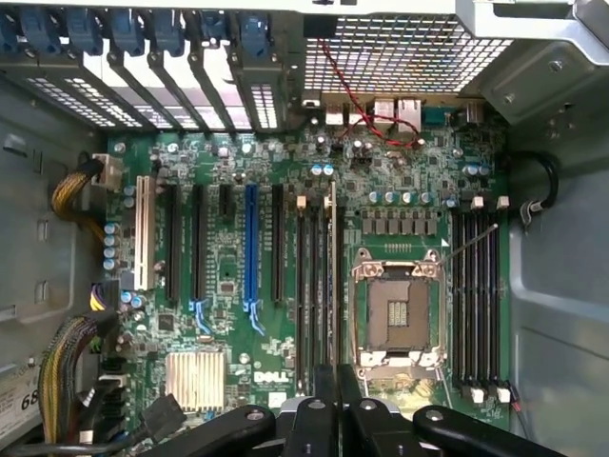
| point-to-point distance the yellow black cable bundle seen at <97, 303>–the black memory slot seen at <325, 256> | 17cm. |
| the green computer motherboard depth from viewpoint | 29cm. |
